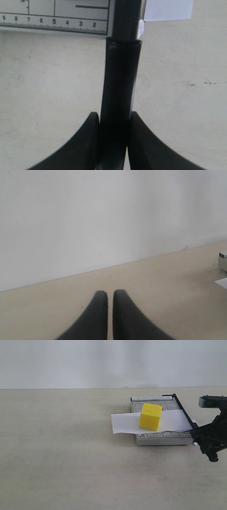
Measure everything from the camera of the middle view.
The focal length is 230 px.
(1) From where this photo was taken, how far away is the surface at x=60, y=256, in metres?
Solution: 0.658 metres
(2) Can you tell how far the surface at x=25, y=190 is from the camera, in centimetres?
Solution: 57.0 centimetres
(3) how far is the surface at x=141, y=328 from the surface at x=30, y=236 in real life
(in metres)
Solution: 0.593 metres
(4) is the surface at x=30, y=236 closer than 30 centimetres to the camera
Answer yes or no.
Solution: no
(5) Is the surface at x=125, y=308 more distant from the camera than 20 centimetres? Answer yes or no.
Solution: no
